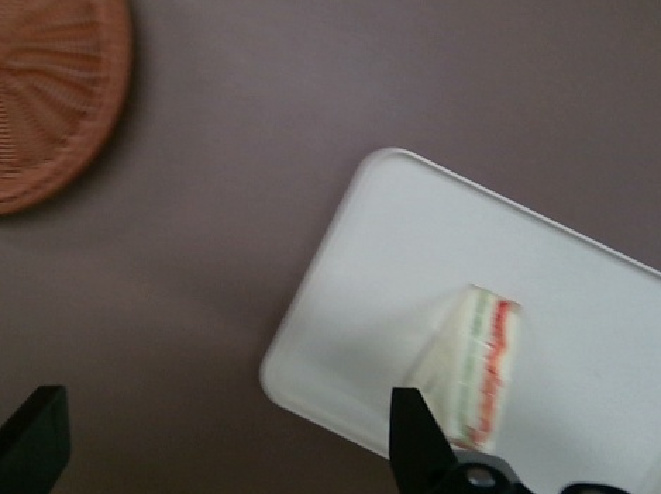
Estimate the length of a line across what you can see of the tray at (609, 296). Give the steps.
True size ≈ 21.2 cm
Opposite edges: (462, 445), (567, 228)
Size in pixels = sqrt((567 - 462)^2 + (445 - 228)^2) = 241 px
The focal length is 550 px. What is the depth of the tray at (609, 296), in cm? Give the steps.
Distance = focal length * true size / size in pixels = 550 * 21.2 / 241 = 48.4 cm
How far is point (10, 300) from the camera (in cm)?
54.4
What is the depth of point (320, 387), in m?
0.519
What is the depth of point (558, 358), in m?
0.496
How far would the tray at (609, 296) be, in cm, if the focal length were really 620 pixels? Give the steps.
Distance = focal length * true size / size in pixels = 620 * 21.2 / 241 = 54.5 cm
